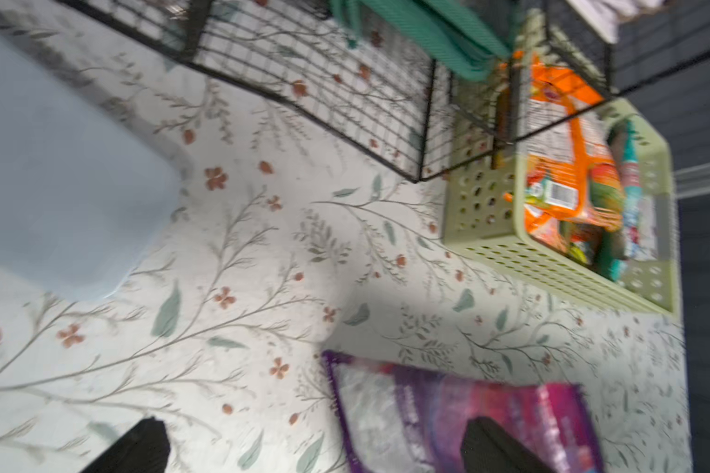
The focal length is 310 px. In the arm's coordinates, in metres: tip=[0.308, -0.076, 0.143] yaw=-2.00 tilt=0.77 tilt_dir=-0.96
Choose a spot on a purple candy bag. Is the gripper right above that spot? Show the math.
Purple candy bag: at (409, 409)
Going straight down, the gripper lands at: (224, 367)
Error right in the picture ≈ 0.087 m
Error up in the picture ≈ -0.017 m
Picture right, in the arm's axes = (cos(yaw), sin(yaw)) = (cos(-2.00), sin(-2.00)) = (-0.416, -0.909)
Picture up, in the arm's axes = (-sin(yaw), cos(yaw)) = (0.909, -0.416)
Move = error right · picture right + error up · picture up = 0.087 · (-0.416, -0.909) + (-0.017) · (0.909, -0.416) = (-0.052, -0.072) m
New position = tip + move = (0.308, -0.076) + (-0.052, -0.072) = (0.256, -0.148) m
Distance to move = √((-0.052)² + (-0.072)²) = 0.089 m
Lined up (within 0.02 m)? 0.089 ≥ 0.02, so no
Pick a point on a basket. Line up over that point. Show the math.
Basket: at (486, 235)
Going straight down, the gripper lands at: (224, 367)
Error right in the picture ≈ 0.205 m
Error up in the picture ≈ 0.094 m
Picture right, in the arm's axes = (cos(yaw), sin(yaw)) = (cos(-2.00), sin(-2.00)) = (-0.416, -0.909)
Picture up, in the arm's axes = (-sin(yaw), cos(yaw)) = (0.909, -0.416)
Move = error right · picture right + error up · picture up = 0.205 · (-0.416, -0.909) + 0.094 · (0.909, -0.416) = (0.000, -0.225) m
New position = tip + move = (0.308, -0.076) + (0.000, -0.225) = (0.308, -0.301) m
Distance to move = √(0.000² + (-0.225)²) = 0.225 m
Lined up before moving (within 0.02 m)? 0.225 ≥ 0.02, so no
